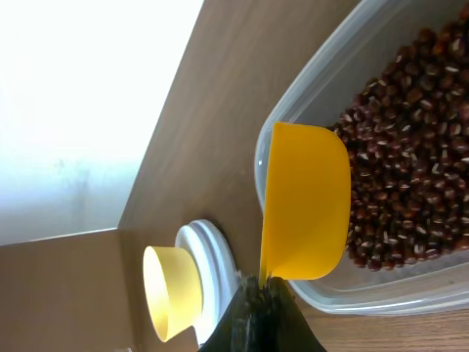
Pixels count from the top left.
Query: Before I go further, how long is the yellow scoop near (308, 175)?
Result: 2.2 inches
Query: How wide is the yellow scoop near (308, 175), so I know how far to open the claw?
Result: 1.2 inches
